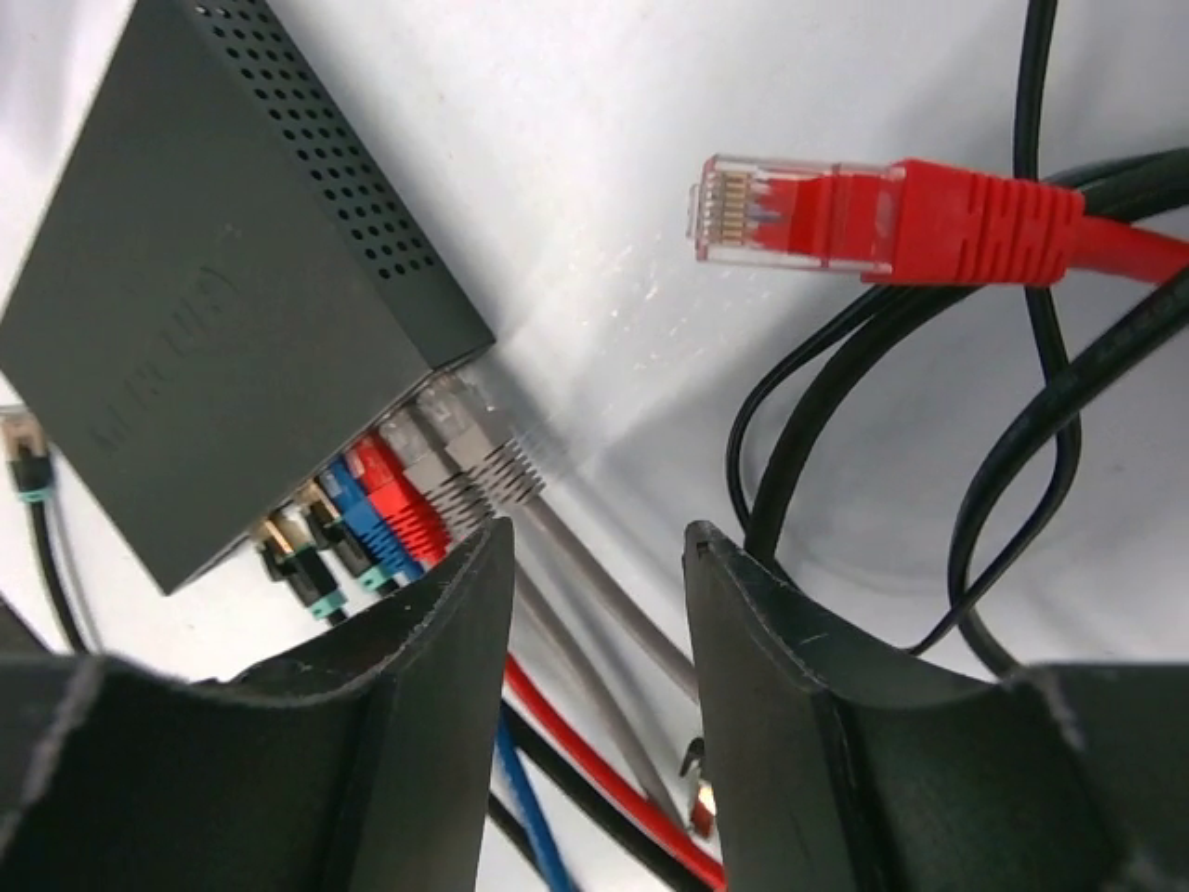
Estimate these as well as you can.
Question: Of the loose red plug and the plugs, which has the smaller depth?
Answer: the loose red plug

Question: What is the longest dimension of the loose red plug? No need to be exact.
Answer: 4 cm

